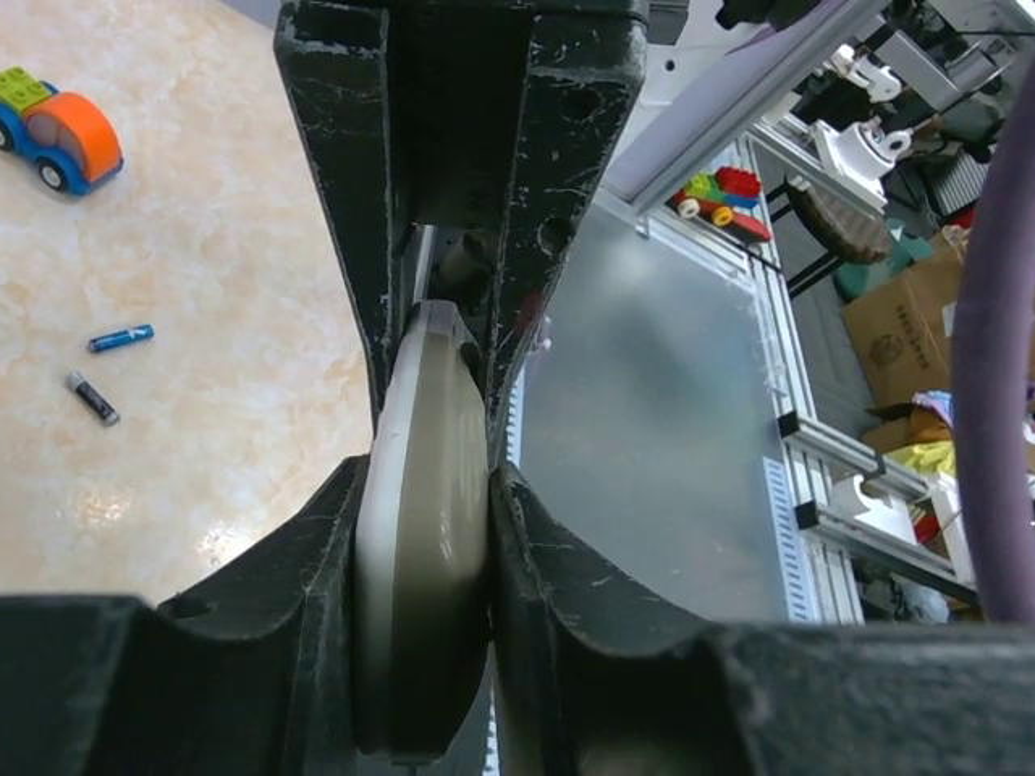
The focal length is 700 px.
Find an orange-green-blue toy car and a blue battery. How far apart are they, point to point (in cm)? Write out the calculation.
Orange-green-blue toy car: pixel (39, 122), depth ≈ 50.2 cm
Blue battery: pixel (135, 335), depth ≈ 50.0 cm
Difference across the image ≈ 17.1 cm
Depth difference = 50.2 - 50.0 = 0.2 cm
Straight-line distance = sqrt(difference across the image^2 + depth difference^2) = sqrt(17.1^2 + 0.2^2) = 17.1 cm
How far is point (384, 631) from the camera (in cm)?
9.9
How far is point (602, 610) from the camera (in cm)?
7.4
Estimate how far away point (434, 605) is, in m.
0.099
